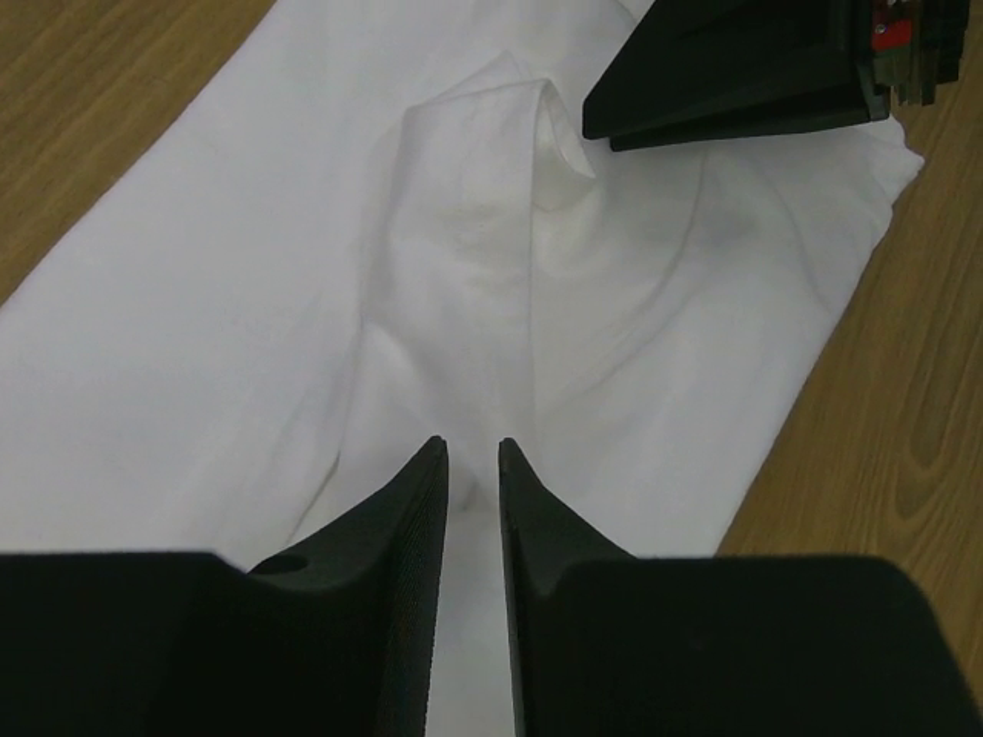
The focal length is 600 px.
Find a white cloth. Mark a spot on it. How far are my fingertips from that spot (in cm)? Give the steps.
Where the fingertips would meet: pixel (469, 451), depth ≈ 14.9 cm
White cloth: pixel (374, 252), depth ≈ 20.0 cm
Ahead = object depth − fingertip depth = 20.0 − 14.9 = 5.1 cm
Right of the fingertips ≈ -3.4 cm
Down from the fingertips ≈ -6.0 cm
Distance = √(ahead² + right² + down²) = √(5.1² + (-3.4)² + (-6.0)²) = 8.6 cm
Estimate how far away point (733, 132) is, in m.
0.194
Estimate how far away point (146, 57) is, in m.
0.212
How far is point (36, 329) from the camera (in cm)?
18.0
